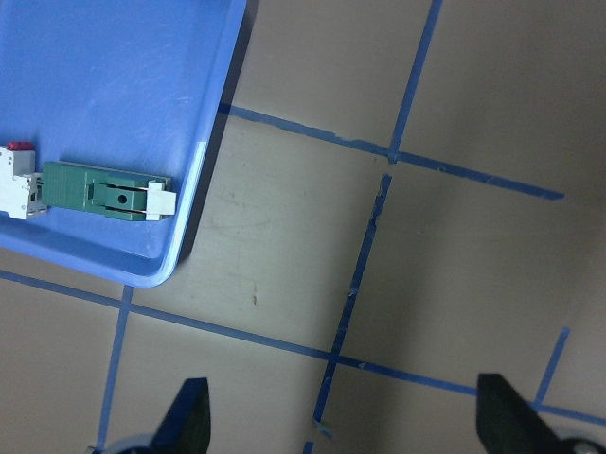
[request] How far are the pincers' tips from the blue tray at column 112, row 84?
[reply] Estimated at 40.8cm.
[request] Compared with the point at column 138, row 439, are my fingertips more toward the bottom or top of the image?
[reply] The fingertips are closer to the top edge than the point at column 138, row 439.
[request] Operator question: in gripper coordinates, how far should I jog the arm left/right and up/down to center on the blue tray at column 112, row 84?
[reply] Move the gripper 21.1cm left and 17.0cm up.
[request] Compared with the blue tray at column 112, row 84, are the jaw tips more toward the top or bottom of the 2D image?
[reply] The jaw tips are nearer the bottom of the 2D image than the blue tray at column 112, row 84.
